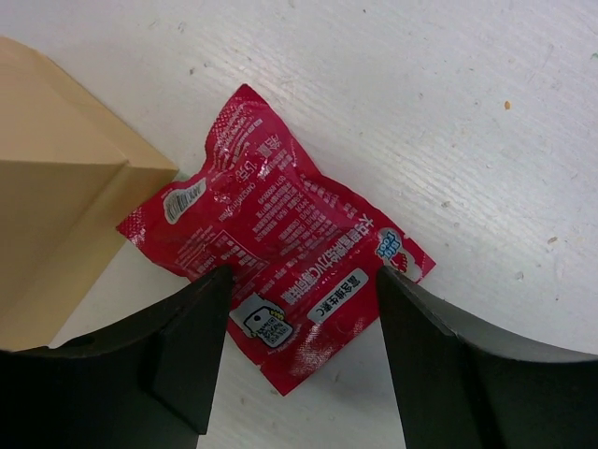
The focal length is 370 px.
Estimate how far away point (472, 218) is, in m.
0.148
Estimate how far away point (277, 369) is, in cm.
15.6
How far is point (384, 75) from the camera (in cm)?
14.6
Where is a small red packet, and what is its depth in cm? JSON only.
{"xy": [276, 238], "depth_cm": 14.1}
